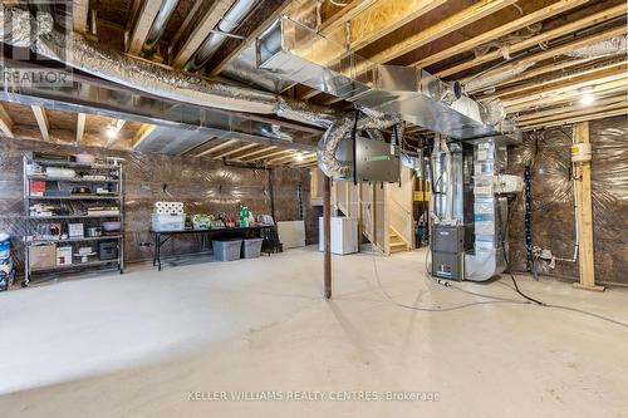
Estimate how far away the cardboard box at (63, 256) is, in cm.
460.7
